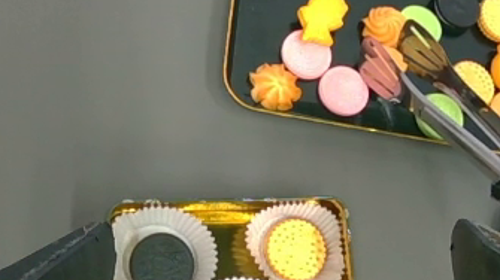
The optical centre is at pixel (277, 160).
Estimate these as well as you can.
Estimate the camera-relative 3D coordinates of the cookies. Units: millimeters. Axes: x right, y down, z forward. (100, -100, 519)
